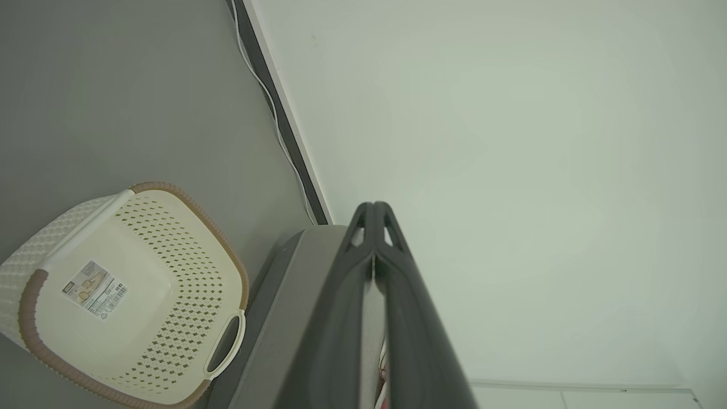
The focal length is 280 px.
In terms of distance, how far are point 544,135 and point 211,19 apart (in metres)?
0.872

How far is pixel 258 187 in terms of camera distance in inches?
30.34

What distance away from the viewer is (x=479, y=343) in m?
1.350

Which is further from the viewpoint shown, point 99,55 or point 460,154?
point 460,154

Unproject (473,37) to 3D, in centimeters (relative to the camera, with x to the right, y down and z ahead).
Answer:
(25.7, -37.1, 63.3)

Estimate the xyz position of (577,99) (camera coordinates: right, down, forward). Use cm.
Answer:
(51.8, -23.5, 65.1)

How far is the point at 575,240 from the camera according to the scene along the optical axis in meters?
0.884

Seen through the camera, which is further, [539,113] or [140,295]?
[539,113]

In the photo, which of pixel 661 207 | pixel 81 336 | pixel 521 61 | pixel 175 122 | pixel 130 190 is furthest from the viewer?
pixel 661 207

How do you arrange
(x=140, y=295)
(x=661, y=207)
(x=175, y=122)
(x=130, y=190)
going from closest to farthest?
(x=130, y=190) → (x=140, y=295) → (x=175, y=122) → (x=661, y=207)

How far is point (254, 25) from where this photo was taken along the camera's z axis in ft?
2.277

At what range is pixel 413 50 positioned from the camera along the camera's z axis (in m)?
0.675

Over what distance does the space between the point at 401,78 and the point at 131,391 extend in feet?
2.575

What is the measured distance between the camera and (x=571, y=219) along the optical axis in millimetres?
844

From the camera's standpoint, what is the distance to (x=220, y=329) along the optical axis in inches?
17.94

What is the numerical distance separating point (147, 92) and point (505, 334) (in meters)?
1.574

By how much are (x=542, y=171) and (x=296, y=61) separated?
750 millimetres

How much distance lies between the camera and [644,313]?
40.05 inches

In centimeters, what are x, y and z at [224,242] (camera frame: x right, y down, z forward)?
(-22.6, 7.4, 44.8)

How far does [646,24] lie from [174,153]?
0.989 meters

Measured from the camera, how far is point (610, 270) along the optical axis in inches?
36.39

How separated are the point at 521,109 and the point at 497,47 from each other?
169mm
